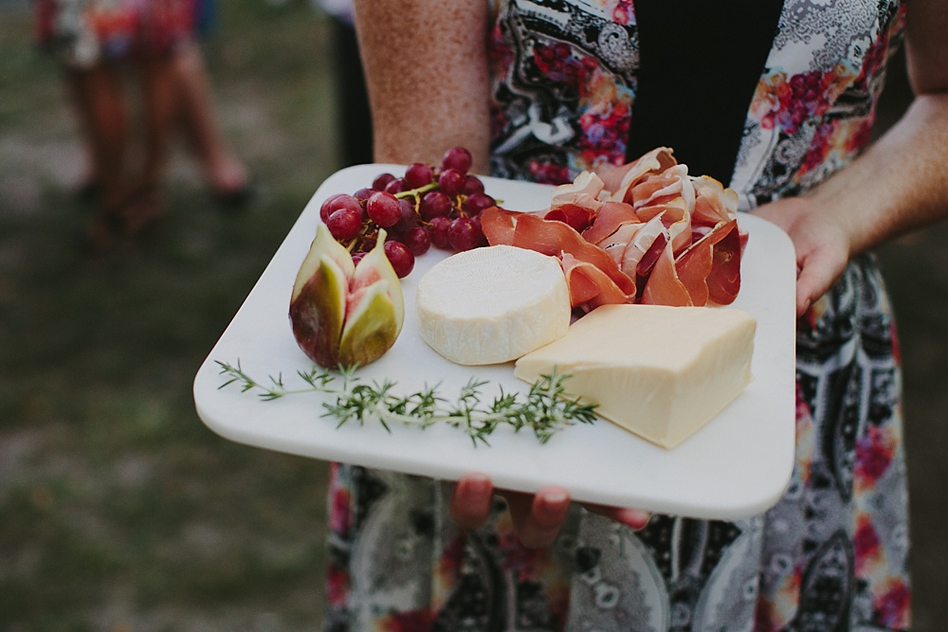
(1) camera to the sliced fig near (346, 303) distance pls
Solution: About 69.4 cm
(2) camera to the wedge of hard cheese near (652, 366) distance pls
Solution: About 65.8 cm
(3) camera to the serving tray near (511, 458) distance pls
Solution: About 66.8 cm
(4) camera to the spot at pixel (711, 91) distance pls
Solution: About 80.6 cm
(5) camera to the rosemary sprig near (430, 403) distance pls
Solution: About 67.6 cm
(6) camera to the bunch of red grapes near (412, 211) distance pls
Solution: About 78.0 cm
